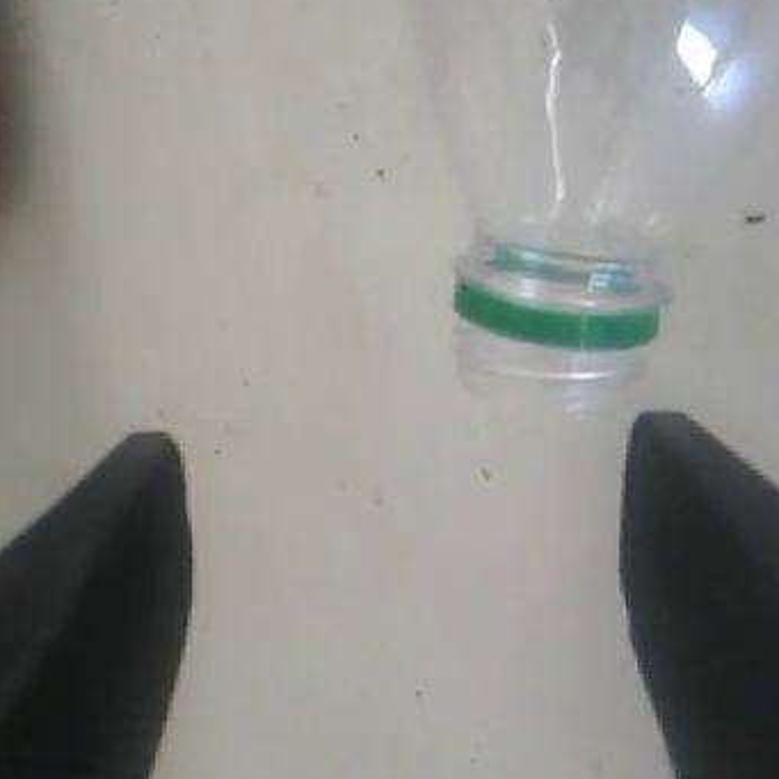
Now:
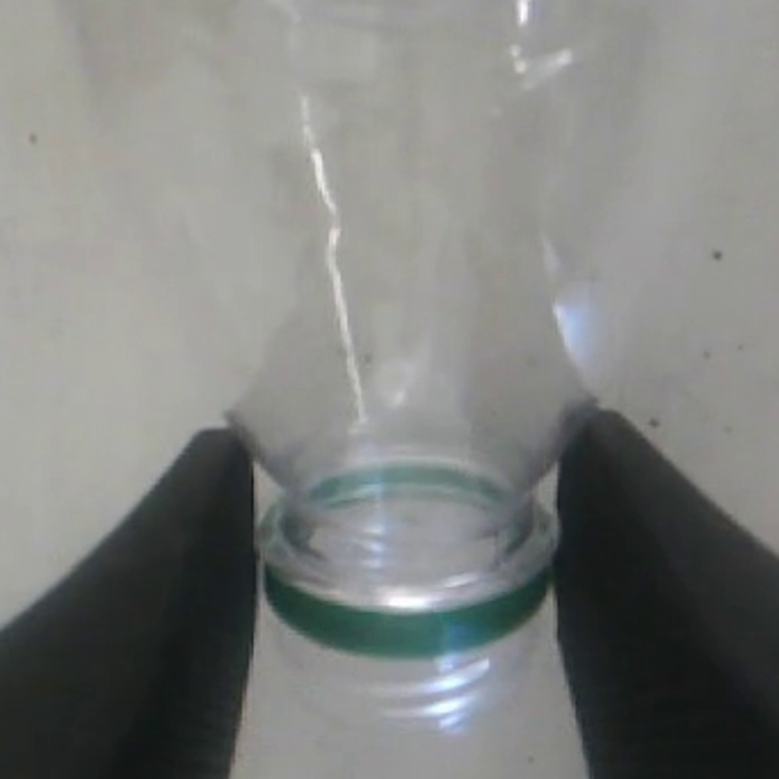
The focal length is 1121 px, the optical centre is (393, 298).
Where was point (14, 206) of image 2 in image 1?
[401, 56]
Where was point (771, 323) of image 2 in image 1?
out of view
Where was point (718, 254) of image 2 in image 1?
out of view
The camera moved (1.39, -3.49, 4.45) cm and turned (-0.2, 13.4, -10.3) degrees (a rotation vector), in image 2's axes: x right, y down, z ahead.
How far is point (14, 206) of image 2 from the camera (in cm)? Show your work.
Same point in image 1: (401, 56)
Lens distortion: small
Corrected for the turn = (401, 56) rotated by (0.2, -13.4, 10.3) degrees = (181, 28)
Shift in y = 28 − 206 = -178 px
Pixels from centre = 28 − 298 = -270 px
Depth = (focal length × move down − pixels from centre × move ahead) / shift = (1121 × (-3.49) − (-270) × 4.45) / (-178) = (-3912.29 − (-1201.5)) / (-178) = -2710.79 / (-178) = 15.2 cm
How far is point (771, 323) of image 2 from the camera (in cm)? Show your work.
Same point in image 1: out of view, so can't triangulate
Estimated depth ≈ 12.3 cm
